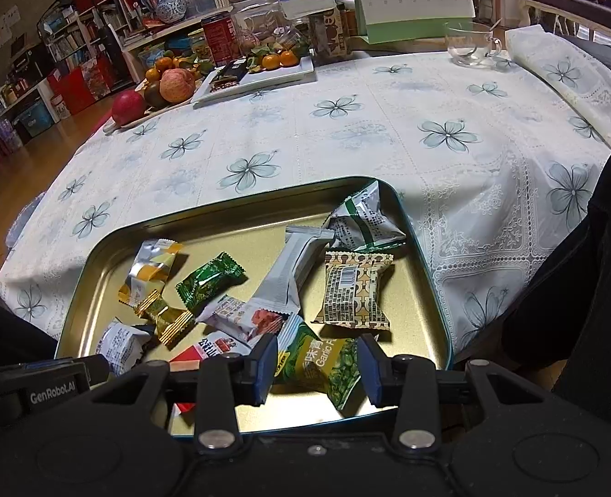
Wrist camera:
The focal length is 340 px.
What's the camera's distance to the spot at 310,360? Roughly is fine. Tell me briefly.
The range from the camera to the spot at 310,360 is 20 centimeters.
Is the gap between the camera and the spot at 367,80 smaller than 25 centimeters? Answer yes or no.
No
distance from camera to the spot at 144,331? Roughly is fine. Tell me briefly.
Looking through the camera, the spot at 144,331 is about 26 centimeters away.
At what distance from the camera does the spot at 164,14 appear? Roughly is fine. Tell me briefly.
In camera coordinates, the spot at 164,14 has a depth of 215 centimeters.
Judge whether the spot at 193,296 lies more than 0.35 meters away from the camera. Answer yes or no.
No
